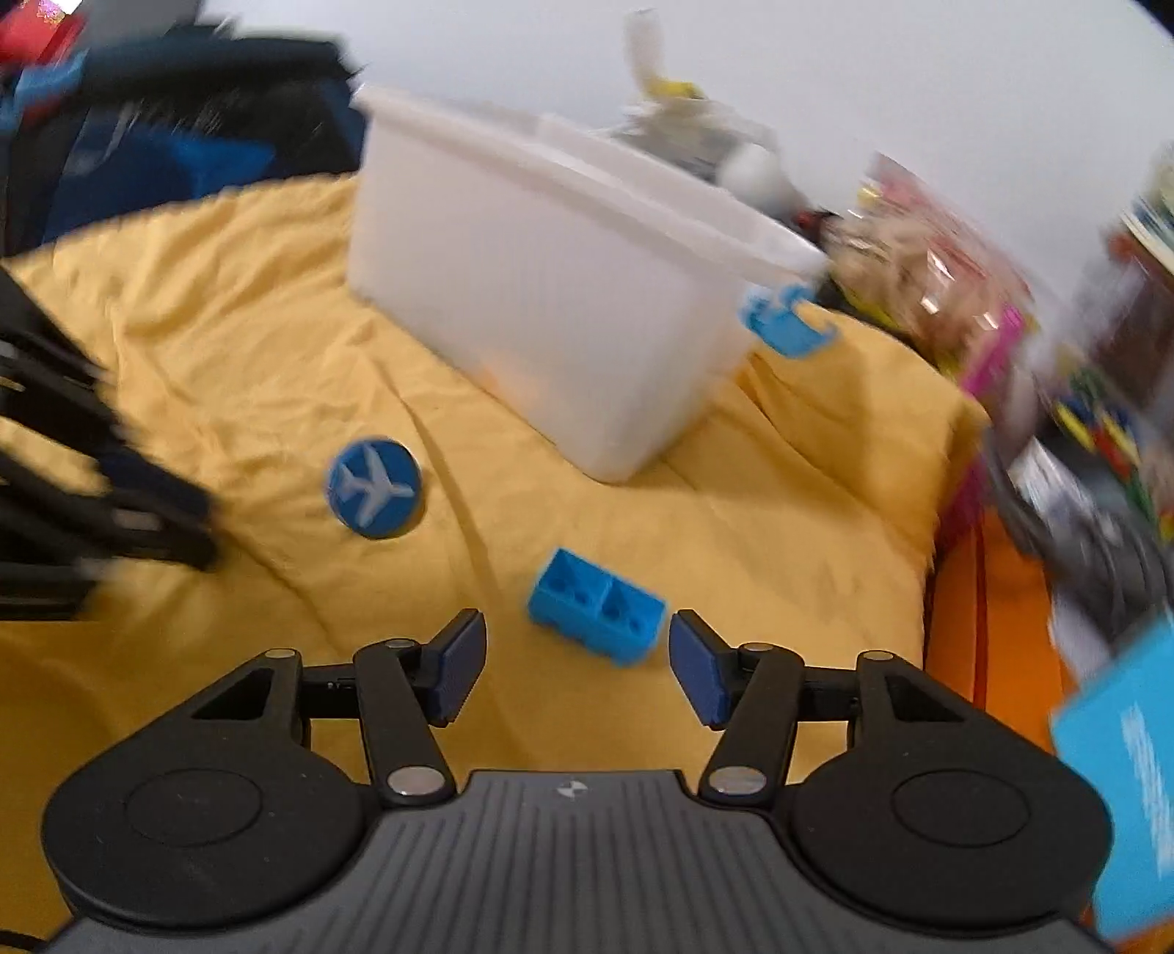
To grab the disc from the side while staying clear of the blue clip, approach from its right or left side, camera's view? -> left
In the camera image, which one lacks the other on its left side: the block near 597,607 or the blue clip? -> the block
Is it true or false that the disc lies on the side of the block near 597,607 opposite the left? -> false
